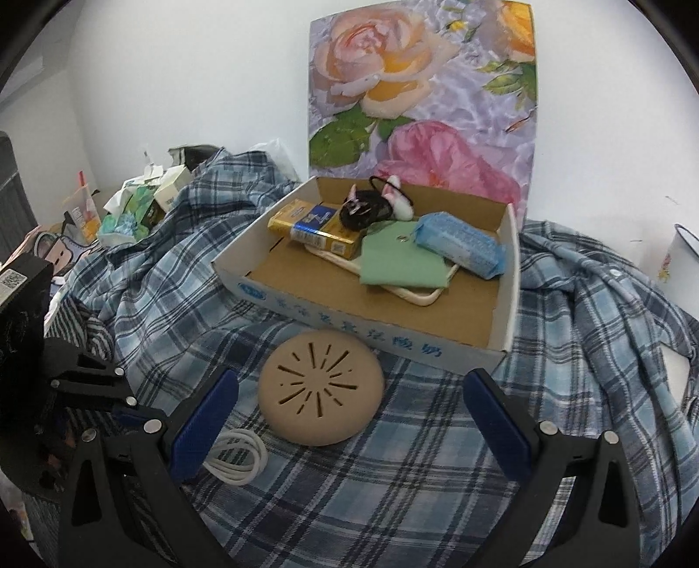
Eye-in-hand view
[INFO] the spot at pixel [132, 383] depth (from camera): 16cm.
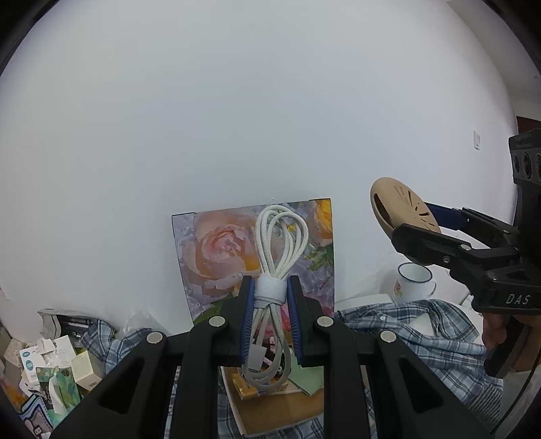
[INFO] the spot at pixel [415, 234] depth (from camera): 10cm.
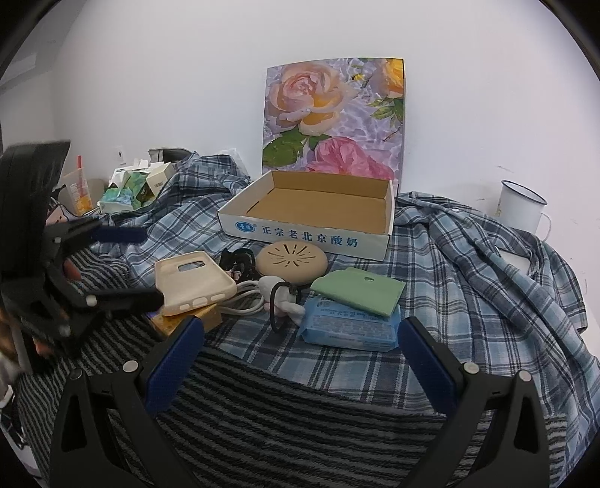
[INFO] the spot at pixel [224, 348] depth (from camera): 18cm.
